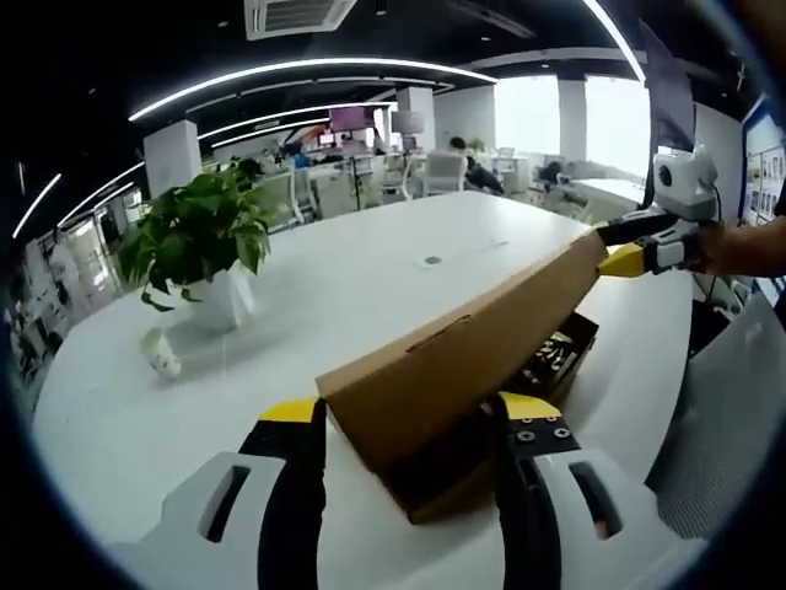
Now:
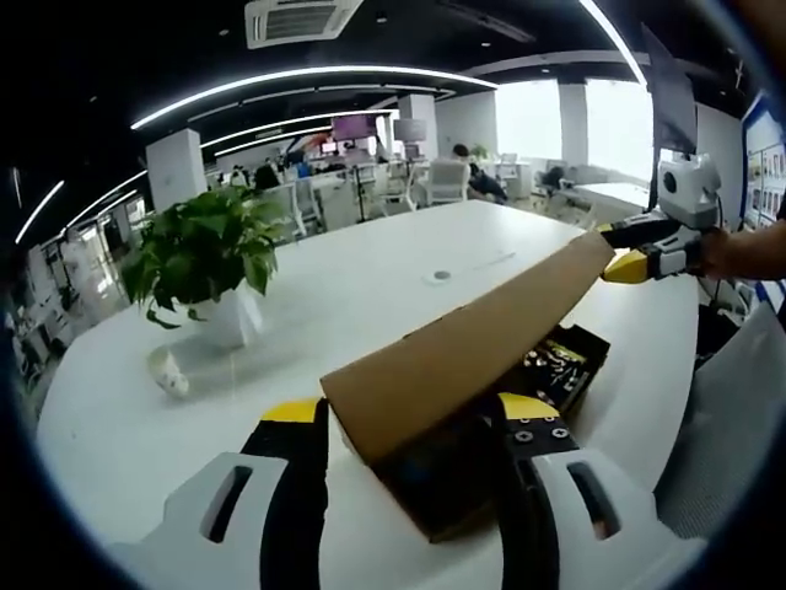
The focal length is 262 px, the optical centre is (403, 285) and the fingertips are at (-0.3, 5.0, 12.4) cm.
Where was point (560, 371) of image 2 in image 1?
[547, 351]
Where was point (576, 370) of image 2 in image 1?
[563, 350]
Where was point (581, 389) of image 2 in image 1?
[568, 369]
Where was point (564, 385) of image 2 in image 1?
[551, 364]
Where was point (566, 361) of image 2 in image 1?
[553, 341]
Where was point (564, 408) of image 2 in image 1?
[550, 386]
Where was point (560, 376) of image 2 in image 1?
[548, 356]
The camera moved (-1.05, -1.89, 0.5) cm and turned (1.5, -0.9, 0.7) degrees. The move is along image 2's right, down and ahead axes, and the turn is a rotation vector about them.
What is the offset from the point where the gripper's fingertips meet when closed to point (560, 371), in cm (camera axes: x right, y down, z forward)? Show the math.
Match in image 1: (547, 351)
Lens distortion: too large to triangulate
Depth by eye: about 24.8 cm
Right of the camera: about 17.9 cm
Down from the camera: about 9.8 cm
From the fingertips = (right, down, depth) - fingertips = (17.9, 9.8, 24.8) - (-0.3, 5.0, 12.4) = (18.2, 4.8, 12.4) cm
Between the fingers? no
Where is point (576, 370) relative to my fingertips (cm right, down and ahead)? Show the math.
Match in image 1: (563, 350)
Lens distortion: too large to triangulate
Depth by eye: about 24.2 cm
Right of the camera: about 19.9 cm
Down from the camera: about 9.8 cm
From the fingertips = (right, down, depth) - fingertips = (19.9, 9.8, 24.2) - (-0.3, 5.0, 12.4) = (20.2, 4.8, 11.8) cm
Between the fingers? no
